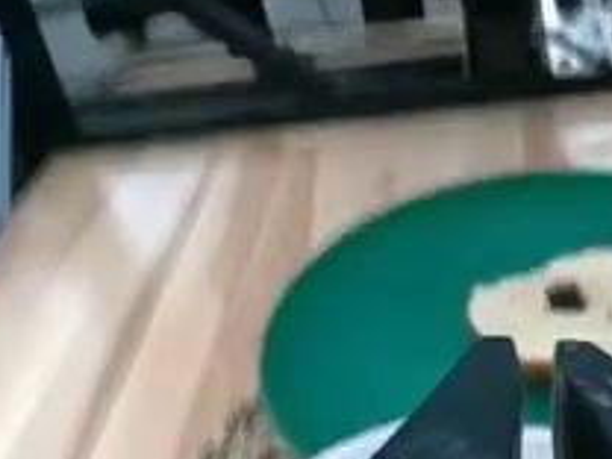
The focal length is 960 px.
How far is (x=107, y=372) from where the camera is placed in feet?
1.780

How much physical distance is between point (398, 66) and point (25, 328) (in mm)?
356

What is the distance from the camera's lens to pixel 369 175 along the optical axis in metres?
0.669

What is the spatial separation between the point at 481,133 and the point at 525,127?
33 millimetres

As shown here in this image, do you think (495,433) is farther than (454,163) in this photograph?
No

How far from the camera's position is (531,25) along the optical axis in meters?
0.699

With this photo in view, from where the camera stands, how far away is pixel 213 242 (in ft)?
2.083

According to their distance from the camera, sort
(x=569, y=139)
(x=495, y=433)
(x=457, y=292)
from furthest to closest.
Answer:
1. (x=569, y=139)
2. (x=457, y=292)
3. (x=495, y=433)

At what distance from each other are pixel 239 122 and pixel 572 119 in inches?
10.43

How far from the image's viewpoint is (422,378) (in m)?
0.461

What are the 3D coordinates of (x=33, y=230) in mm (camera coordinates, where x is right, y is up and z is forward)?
(-188, -1, 704)

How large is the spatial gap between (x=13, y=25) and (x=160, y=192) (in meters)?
0.178

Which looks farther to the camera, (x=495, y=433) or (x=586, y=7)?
(x=586, y=7)

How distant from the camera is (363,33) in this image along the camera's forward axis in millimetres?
854

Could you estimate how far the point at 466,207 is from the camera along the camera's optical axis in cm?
53.5

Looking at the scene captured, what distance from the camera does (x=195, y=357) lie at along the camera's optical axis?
21.05 inches

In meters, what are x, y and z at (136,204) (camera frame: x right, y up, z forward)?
(-0.118, 0.018, 0.706)

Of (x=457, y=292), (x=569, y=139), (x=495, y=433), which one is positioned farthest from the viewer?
(x=569, y=139)

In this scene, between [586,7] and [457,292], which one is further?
[586,7]

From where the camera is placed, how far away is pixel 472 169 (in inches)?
25.50

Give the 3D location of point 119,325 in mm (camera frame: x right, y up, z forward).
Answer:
(-107, -56, 580)

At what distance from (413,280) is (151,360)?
0.151 meters

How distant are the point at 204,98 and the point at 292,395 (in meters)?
0.417
